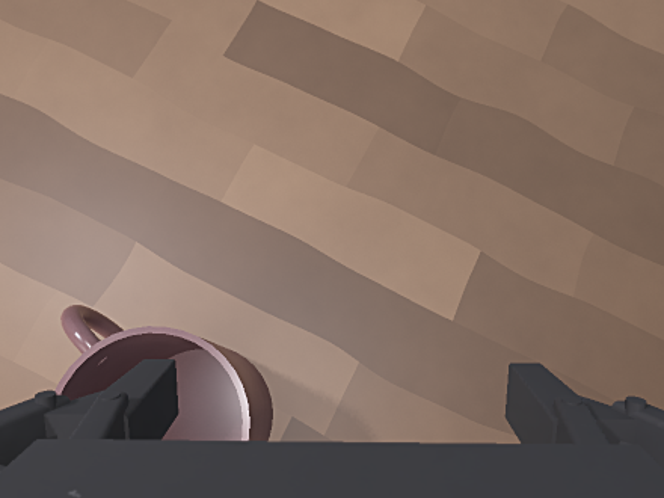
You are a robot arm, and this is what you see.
- What's the depth to the spot at (556,56)? [centimetres] No need to be exact.
= 40
- Can you tell how far the spot at (314,29) is from the camera? [centimetres] No need to be exact.
= 40
- Looking at this photo, is the spot at (355,430) farther from the camera than the spot at (510,92)? True or false?
= False.
